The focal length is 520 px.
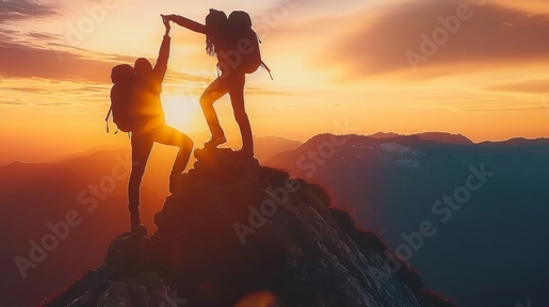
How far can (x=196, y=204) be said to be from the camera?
15849mm

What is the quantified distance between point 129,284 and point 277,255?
4373 mm

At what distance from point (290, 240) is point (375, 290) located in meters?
4.02

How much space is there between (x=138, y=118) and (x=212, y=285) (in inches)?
206

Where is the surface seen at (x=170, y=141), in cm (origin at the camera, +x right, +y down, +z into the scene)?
(-317, -34, 1528)

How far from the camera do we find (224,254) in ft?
48.9

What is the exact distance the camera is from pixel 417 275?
22449 mm

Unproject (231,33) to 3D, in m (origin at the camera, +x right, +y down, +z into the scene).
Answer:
(-1.30, -3.48, 15.18)

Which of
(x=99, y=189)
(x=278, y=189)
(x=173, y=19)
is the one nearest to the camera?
(x=173, y=19)

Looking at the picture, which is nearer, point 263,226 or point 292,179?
point 263,226

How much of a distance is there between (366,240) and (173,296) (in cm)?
1004

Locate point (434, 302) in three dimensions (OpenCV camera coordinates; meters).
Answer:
(6.29, 6.11, 22.71)

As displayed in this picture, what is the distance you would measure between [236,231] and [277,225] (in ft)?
4.13

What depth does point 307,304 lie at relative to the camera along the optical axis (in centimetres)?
1460

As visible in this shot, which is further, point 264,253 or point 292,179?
point 292,179

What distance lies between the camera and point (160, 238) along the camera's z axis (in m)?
15.6

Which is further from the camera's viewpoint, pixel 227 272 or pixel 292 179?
pixel 292 179

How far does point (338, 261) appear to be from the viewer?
1650 centimetres

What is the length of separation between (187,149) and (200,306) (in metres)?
4.65

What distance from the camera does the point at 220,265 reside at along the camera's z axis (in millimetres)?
14764

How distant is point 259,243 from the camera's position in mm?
15129

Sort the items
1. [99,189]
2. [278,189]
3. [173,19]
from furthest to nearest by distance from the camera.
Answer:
[99,189]
[278,189]
[173,19]

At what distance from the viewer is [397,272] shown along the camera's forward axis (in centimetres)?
2176
